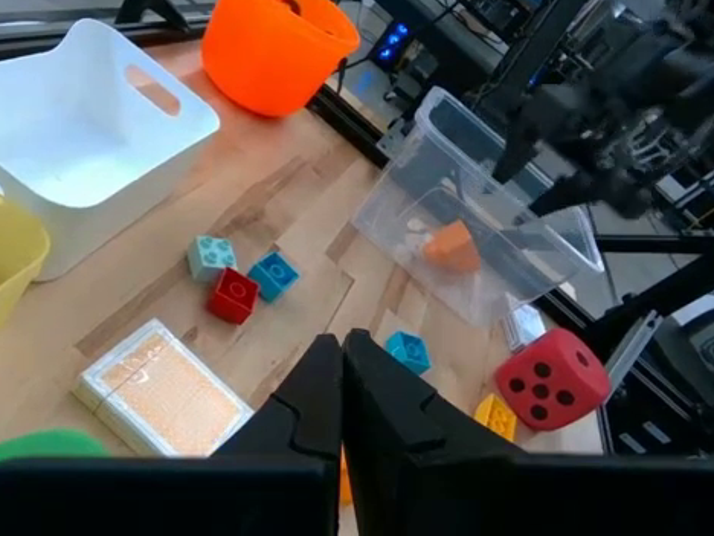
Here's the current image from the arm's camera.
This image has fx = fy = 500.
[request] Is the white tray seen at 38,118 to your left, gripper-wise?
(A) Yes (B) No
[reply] A
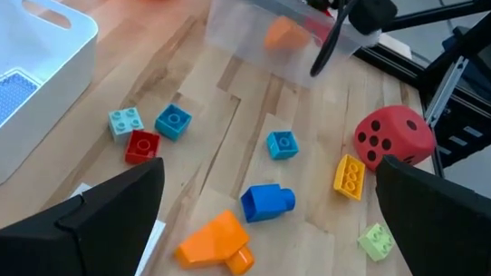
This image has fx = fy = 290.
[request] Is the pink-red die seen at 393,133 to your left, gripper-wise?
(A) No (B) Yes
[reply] A
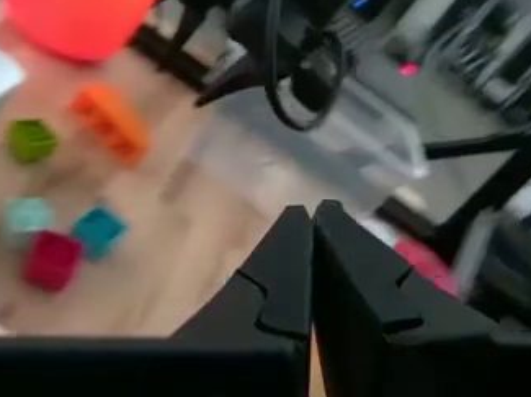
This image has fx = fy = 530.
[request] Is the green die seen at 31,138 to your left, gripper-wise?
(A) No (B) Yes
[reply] B
